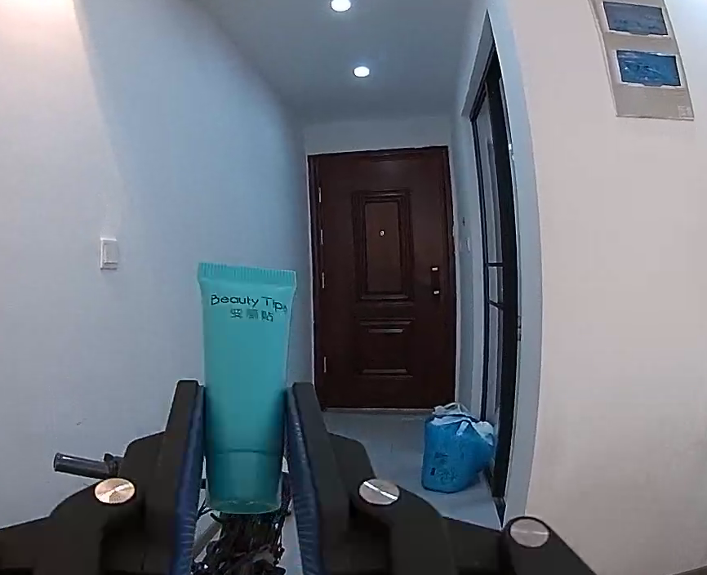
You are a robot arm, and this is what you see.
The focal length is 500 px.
Q: Which is at a greater distance from the camera, the point at (557, 481) or the point at (171, 84)?
A: point at (171, 84)
Q: Which is at a greater distance from the camera, the point at (604, 78) or the brown door at (384, 277)?
A: brown door at (384, 277)
Q: Which is at a greater distance from the camera, the point at (633, 116) or the point at (476, 160)?
A: point at (476, 160)
